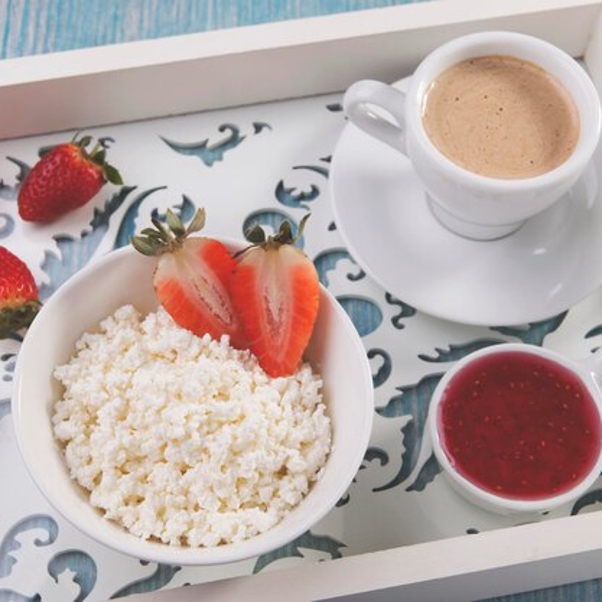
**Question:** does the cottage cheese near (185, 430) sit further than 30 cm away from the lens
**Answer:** Yes

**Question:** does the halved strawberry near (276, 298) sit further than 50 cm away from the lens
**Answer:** Yes

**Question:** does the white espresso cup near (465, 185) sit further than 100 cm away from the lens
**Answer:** No

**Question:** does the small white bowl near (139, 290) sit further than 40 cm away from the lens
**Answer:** Yes

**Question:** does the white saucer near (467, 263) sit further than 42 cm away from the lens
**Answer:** Yes

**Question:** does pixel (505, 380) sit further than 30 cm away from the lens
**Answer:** Yes

